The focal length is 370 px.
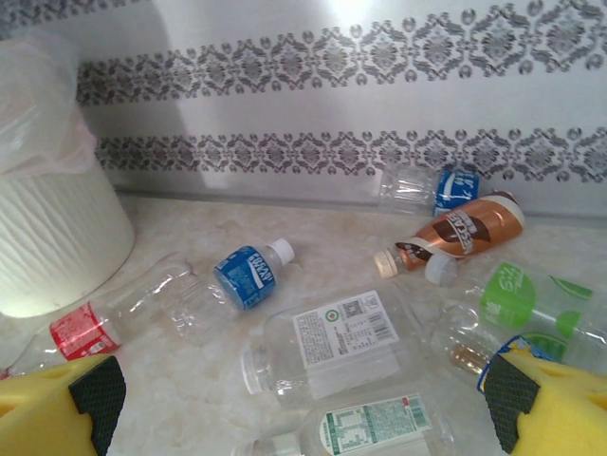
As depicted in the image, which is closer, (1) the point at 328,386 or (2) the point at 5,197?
(1) the point at 328,386

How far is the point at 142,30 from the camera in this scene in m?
0.526

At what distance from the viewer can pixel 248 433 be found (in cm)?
33.4

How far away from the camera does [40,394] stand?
6.9 cm

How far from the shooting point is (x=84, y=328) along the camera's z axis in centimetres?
40.1

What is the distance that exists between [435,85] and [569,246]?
239 millimetres

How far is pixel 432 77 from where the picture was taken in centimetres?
43.1

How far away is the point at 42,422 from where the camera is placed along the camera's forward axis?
0.066m

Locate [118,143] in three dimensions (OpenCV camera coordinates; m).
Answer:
(-0.353, -0.167, 0.705)

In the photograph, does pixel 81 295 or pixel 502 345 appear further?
pixel 81 295

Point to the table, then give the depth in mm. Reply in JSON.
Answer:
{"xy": [190, 399], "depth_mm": 372}

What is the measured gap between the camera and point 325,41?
44.7 cm

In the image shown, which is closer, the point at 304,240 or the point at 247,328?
the point at 247,328

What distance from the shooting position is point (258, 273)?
0.417 m

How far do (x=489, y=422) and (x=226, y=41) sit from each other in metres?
0.517

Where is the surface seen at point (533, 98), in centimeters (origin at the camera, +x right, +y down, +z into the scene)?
(25.3, -14.7, 40.6)

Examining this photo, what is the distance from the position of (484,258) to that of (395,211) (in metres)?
0.161

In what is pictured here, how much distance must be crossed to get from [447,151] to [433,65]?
0.111m

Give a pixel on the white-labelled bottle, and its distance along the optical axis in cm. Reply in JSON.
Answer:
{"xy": [332, 342], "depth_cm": 33.1}
